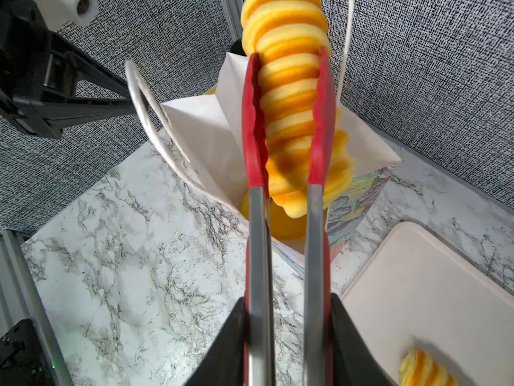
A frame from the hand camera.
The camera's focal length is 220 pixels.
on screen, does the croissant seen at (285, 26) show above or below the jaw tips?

above

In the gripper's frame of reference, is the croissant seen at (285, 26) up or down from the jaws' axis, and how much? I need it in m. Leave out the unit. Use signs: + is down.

-0.109

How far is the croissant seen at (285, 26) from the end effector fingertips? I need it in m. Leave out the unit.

0.134

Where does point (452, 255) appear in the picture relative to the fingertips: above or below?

above

